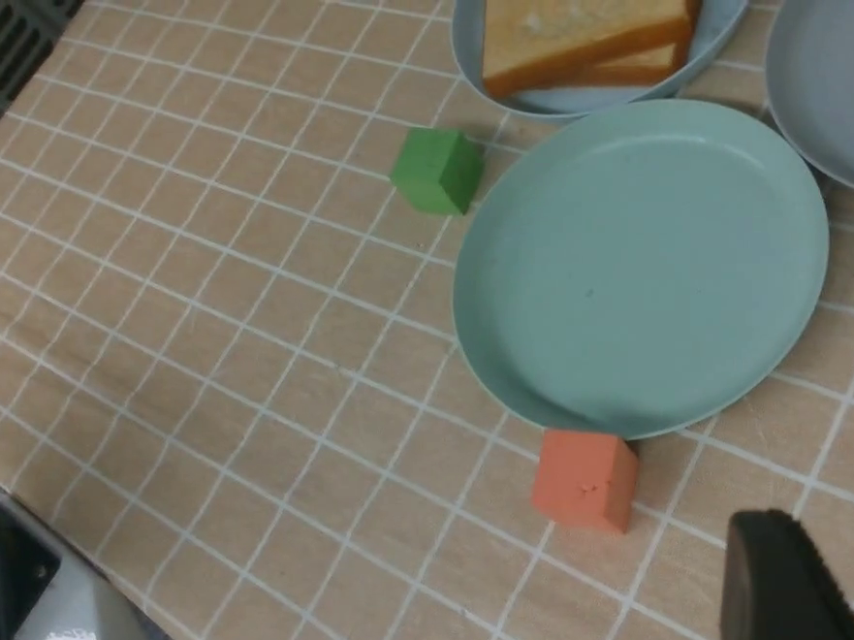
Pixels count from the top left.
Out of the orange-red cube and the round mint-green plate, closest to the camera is the orange-red cube.
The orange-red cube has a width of 0.044 m.
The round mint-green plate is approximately 0.186 m in width.
